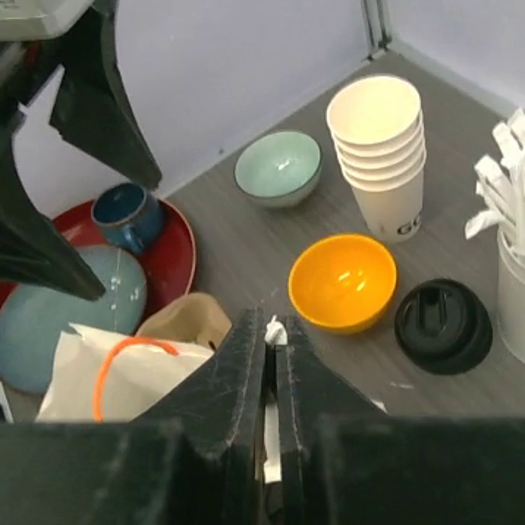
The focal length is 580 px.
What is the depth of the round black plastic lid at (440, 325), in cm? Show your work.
Real size ≈ 9.1 cm
Edge pixels: (414, 290), (472, 367)
Apparent size = √((472 − 414)² + (367 − 290)²) = 96 px
Distance from the camera = focal length × real size ÷ apparent size = 580 × 9.1 ÷ 96 = 55.0 cm
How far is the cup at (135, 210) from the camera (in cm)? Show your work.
Real size ≈ 8.2 cm
Edge pixels: (106, 240), (152, 194)
Apparent size = √((152 − 106)² + (240 − 194)²) = 65 px
Distance from the camera = focal length × real size ÷ apparent size = 580 × 8.2 ÷ 65 = 73.2 cm
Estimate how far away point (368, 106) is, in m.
0.56
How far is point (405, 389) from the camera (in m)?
0.56
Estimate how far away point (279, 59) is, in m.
0.86
